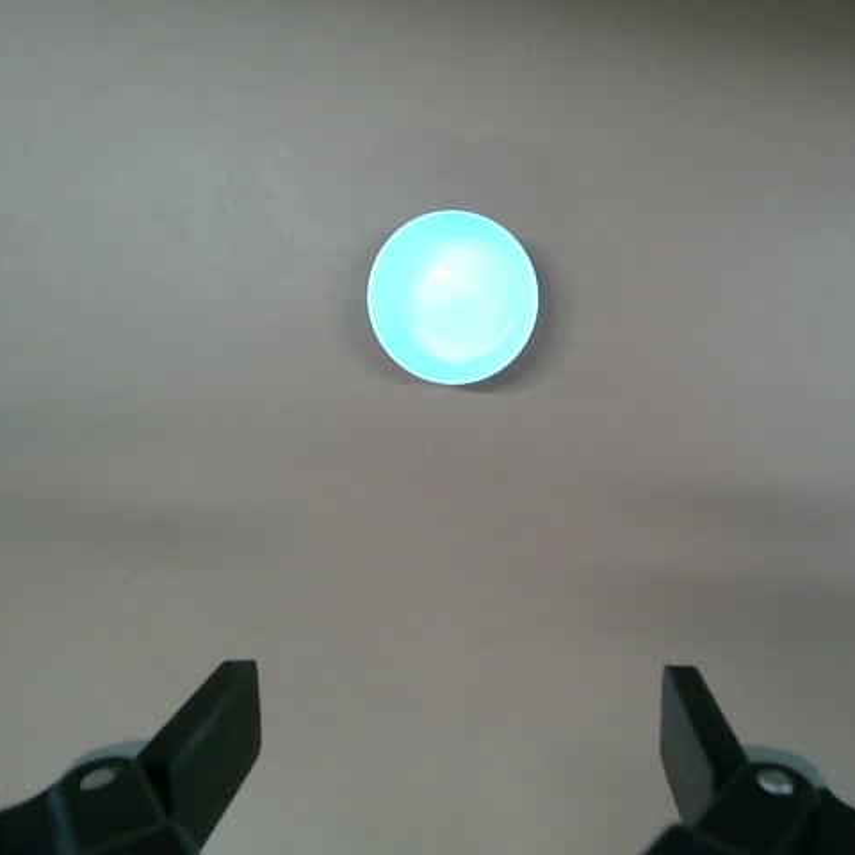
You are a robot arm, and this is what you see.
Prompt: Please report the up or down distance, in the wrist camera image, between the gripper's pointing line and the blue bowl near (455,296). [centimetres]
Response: Up by 11.8 cm

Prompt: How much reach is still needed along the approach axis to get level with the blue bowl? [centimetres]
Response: 37.1 cm

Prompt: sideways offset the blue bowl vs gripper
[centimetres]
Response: Left by 2.9 cm

